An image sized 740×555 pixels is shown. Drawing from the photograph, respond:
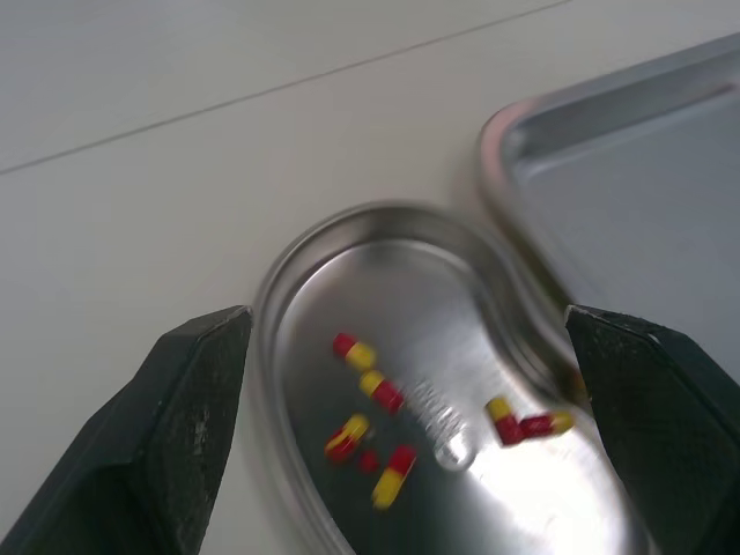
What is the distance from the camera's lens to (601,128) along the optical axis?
0.887ft

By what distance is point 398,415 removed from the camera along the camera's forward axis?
0.175 meters

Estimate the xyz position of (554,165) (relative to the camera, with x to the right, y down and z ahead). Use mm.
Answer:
(105, -65, 261)

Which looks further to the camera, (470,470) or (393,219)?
(393,219)

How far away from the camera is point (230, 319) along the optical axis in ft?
0.289

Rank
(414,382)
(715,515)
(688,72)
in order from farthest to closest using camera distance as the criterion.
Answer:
(688,72) → (414,382) → (715,515)

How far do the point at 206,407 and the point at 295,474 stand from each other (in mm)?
96

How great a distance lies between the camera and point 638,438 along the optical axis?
0.249 ft

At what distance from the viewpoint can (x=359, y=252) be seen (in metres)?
0.206

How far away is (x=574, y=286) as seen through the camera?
18.9 cm

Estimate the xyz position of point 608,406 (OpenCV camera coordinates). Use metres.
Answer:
(0.044, 0.024, 0.085)

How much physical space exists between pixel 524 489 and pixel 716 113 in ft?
0.928

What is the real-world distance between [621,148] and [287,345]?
22.9 centimetres

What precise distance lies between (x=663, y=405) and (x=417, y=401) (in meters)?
0.115

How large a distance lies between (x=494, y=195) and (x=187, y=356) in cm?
17.5

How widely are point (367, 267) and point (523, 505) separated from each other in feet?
0.365

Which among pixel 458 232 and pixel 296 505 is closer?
pixel 296 505

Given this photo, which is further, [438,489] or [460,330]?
[460,330]

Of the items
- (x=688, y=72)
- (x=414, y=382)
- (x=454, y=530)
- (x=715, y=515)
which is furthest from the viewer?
(x=688, y=72)

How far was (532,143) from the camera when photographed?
25.4cm

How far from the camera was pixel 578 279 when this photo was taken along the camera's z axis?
196 millimetres

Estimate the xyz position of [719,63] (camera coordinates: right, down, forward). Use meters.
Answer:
(0.222, -0.137, 0.286)

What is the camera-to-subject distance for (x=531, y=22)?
344 mm
